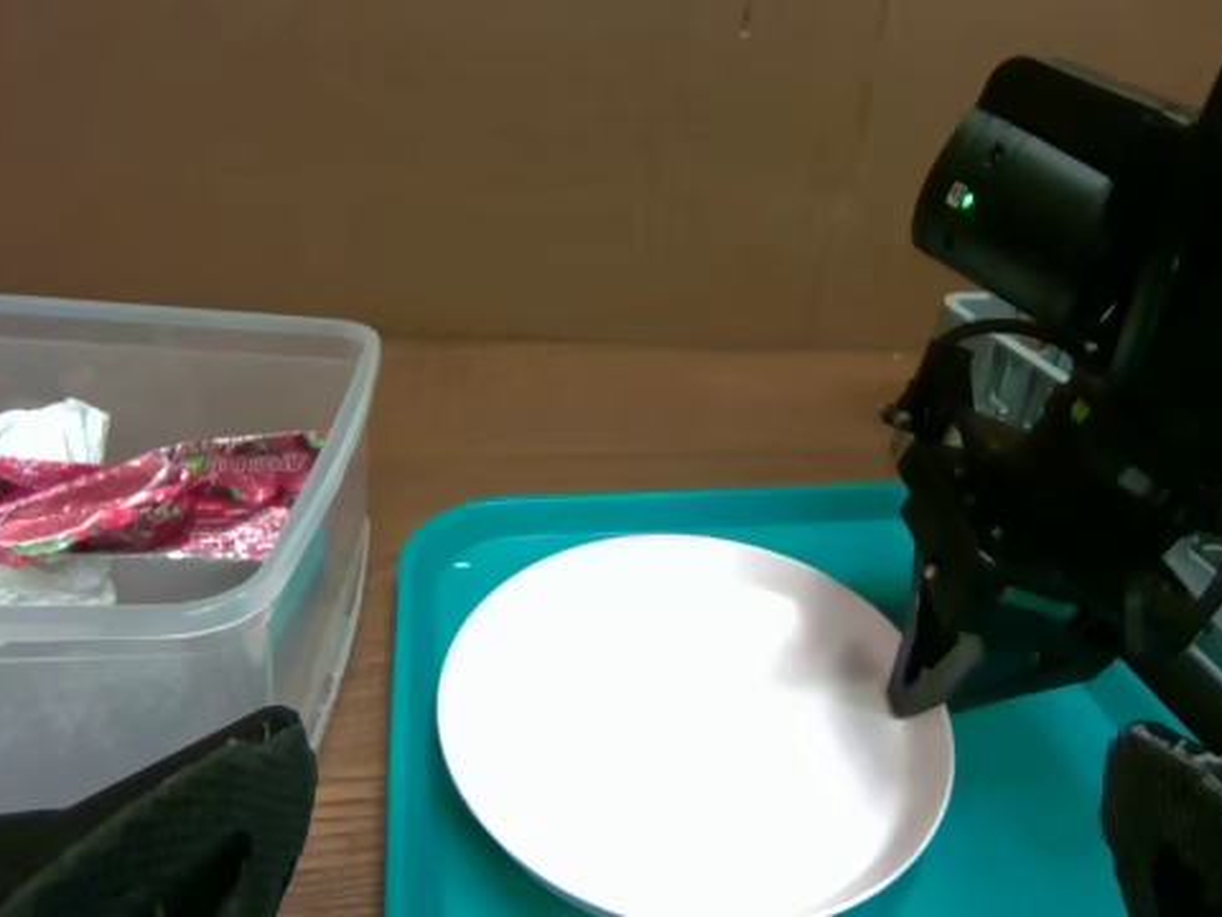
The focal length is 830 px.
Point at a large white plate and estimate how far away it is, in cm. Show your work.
Location: (691, 767)
Edges: (439, 725), (948, 725)
Size in the image = 948 − 439 = 509 px
Physical size ≈ 18.3 cm
Depth = focal length × physical size ÷ size in the image = 830 × 18.3 ÷ 509 = 29.8 cm
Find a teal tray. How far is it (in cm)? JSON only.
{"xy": [1019, 862], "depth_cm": 28.5}
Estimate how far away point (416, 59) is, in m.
0.50
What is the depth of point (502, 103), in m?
0.53
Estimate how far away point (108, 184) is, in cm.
50.0
